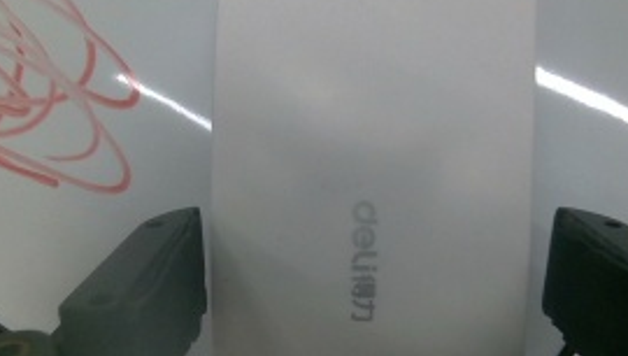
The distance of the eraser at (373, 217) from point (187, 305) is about 1.3in.
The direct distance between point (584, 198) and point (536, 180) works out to 0.5in.
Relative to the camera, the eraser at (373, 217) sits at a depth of 3.4in.
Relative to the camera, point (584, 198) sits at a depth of 4.5in.
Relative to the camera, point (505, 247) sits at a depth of 3.3in.
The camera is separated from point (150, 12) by 5.2in.
